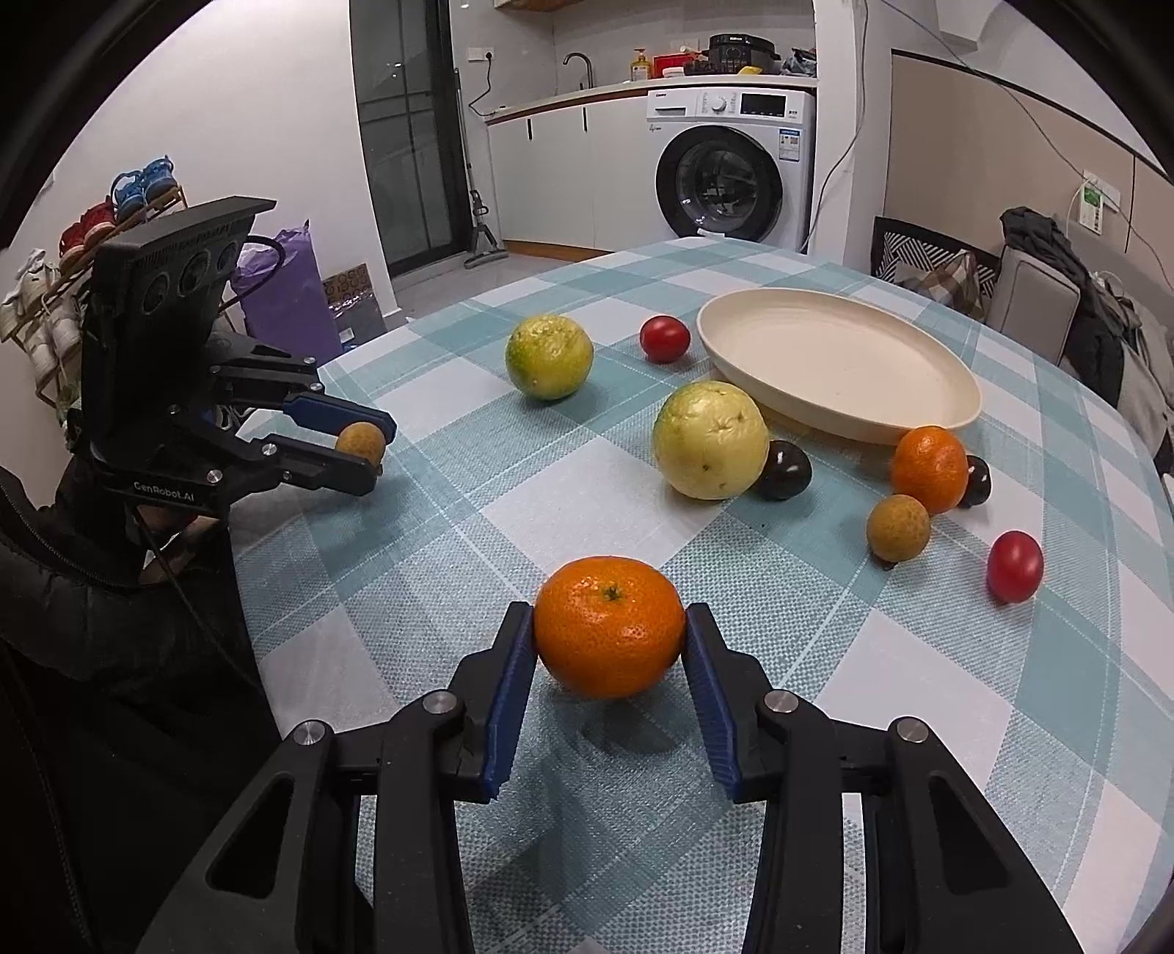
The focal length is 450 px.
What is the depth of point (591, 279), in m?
0.443
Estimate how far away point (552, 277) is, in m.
0.457
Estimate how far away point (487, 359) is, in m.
0.303
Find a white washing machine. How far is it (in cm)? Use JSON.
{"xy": [726, 175], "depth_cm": 143.5}
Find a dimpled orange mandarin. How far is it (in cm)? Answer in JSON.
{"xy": [608, 624], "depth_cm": 9.8}
